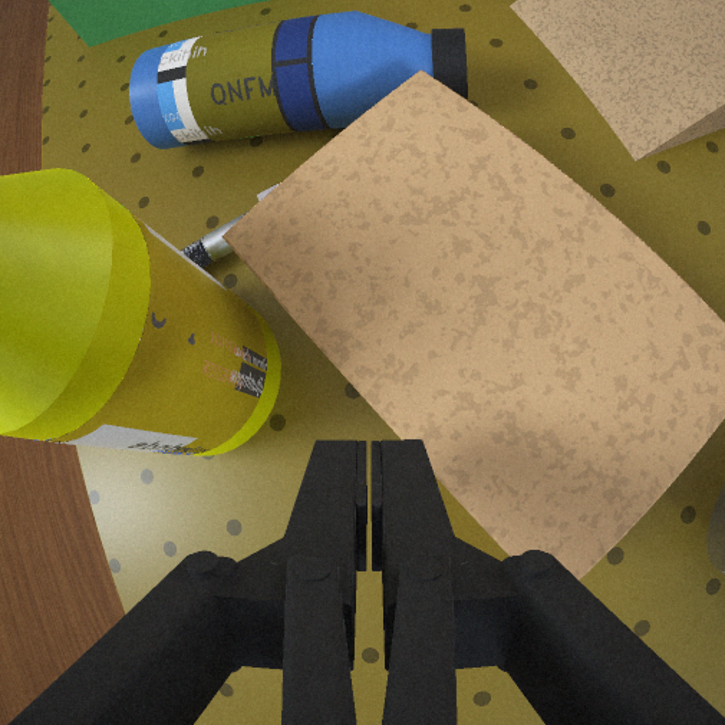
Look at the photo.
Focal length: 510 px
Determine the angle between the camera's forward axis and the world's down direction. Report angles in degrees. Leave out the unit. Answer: 16
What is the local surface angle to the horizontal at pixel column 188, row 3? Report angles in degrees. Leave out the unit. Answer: 90
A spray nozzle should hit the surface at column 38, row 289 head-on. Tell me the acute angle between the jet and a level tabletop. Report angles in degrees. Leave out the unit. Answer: 34
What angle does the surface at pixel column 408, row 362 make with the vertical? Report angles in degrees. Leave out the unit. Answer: 90
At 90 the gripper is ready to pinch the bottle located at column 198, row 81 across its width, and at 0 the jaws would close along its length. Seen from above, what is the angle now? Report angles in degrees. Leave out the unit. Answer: 4
